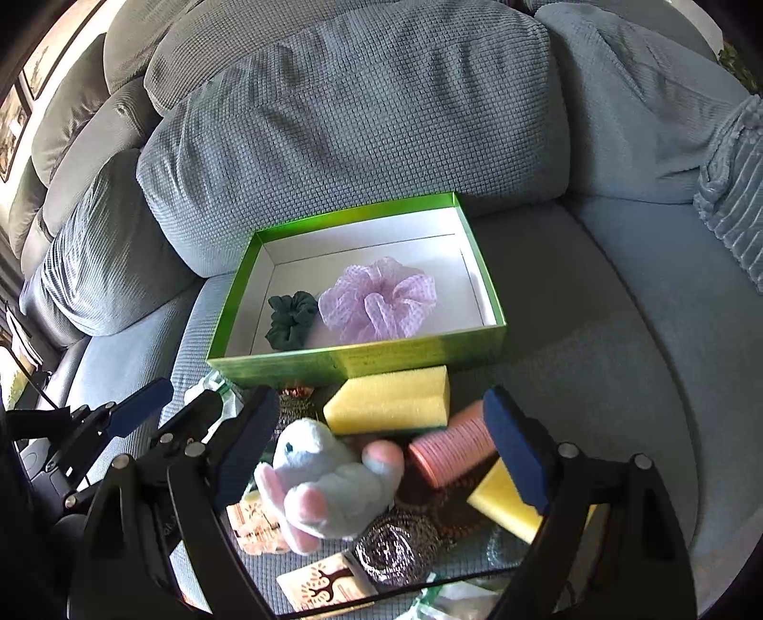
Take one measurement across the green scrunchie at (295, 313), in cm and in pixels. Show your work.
Real span ≈ 4.7 cm
Edge pixels: (271, 319), (312, 322)
Apparent span = √((312 - 271)² + (322 - 319)²) = 41 px
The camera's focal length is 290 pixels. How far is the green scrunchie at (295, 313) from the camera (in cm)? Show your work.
Depth = focal length × real span / apparent span = 290 × 4.7 / 41 = 33.2 cm
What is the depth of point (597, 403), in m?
0.212
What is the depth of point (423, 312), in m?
0.265
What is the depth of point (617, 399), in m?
0.207
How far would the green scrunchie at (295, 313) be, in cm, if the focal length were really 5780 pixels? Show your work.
Depth = focal length × real span / apparent span = 5780 × 4.7 / 41 = 662.6 cm
